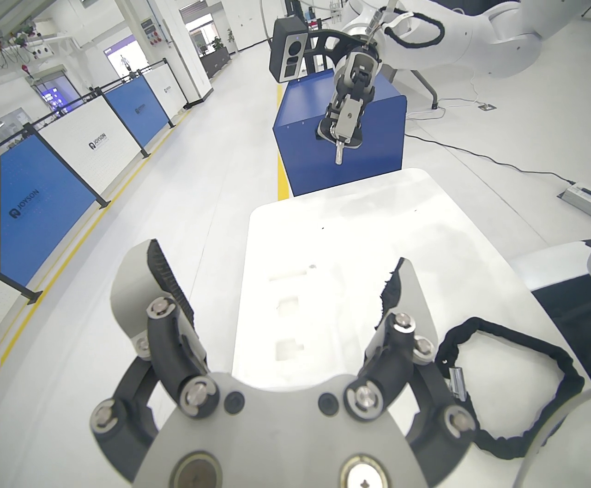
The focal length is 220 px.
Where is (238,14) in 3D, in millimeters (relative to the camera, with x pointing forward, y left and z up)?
(5409, 1177, 6157)

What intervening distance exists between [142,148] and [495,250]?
480.4 cm

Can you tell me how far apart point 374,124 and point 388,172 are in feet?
0.597

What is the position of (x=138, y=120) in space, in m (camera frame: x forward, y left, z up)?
(3.840, 2.600, 2.297)

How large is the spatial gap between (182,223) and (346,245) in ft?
6.154

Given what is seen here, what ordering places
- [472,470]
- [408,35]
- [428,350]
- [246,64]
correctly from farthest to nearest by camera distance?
[246,64] → [408,35] → [472,470] → [428,350]

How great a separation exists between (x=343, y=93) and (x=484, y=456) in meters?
0.521

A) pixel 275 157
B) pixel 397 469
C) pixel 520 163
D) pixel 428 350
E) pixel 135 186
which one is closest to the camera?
pixel 397 469

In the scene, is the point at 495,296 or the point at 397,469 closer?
the point at 397,469

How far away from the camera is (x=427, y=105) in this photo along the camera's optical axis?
2215mm

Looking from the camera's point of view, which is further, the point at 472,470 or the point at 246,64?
the point at 246,64

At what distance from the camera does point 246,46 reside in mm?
5922

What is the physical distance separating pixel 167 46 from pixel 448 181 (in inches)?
252.35

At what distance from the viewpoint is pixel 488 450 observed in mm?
257

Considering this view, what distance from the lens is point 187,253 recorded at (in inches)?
69.27

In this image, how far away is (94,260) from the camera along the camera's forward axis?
212.5 centimetres

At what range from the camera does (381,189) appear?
69.3 centimetres

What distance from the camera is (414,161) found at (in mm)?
1717

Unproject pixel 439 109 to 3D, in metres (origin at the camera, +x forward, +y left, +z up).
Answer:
(2.104, -1.567, 1.388)

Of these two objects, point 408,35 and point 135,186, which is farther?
point 135,186

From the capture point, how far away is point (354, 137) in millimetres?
274

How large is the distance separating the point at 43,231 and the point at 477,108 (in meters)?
4.659

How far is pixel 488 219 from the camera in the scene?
3.946ft
